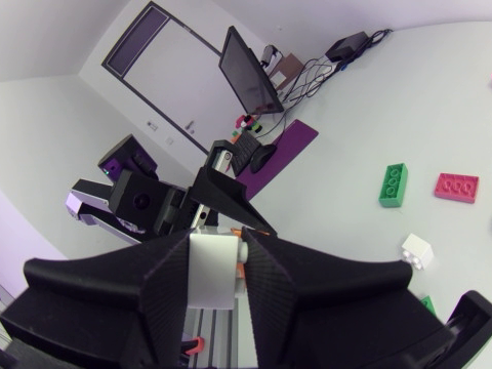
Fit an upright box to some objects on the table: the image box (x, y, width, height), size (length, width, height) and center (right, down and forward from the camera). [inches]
1. green toy brick: [379, 163, 29, 44]; [2.7, 1.3, 0.9]; [8.6, 0.2, 11.4] in

